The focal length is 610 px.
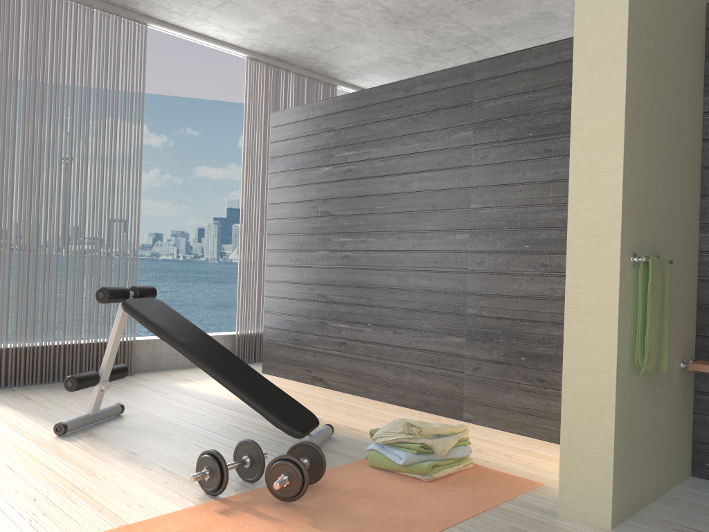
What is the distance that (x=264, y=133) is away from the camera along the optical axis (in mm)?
5579

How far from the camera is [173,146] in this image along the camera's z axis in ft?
108

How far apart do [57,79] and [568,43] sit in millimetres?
3426

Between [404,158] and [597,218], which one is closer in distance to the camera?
[597,218]

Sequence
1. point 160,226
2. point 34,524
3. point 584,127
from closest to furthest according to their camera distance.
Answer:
point 34,524 → point 584,127 → point 160,226

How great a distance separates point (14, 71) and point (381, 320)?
2973 mm

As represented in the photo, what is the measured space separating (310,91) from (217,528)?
471cm

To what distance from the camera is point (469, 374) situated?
143 inches

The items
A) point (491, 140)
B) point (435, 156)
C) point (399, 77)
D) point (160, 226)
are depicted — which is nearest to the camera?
point (491, 140)

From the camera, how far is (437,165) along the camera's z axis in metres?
3.83

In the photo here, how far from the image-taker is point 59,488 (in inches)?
92.6

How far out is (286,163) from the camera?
490 cm

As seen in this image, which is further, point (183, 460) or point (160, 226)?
point (160, 226)

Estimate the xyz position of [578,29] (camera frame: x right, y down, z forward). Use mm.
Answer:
(835, -881, 2288)

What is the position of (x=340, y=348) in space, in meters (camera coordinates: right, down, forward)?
(-0.10, 0.59, 4.40)

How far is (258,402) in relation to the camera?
2.88m

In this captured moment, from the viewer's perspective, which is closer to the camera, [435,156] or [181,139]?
[435,156]

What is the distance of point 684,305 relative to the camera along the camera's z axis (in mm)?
2657

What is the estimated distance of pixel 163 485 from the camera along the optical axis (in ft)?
7.94

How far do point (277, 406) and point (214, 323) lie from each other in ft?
103

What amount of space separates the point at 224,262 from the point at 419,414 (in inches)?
1210

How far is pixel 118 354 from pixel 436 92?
3037mm

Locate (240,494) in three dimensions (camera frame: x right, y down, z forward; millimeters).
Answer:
(-436, 876, 2350)
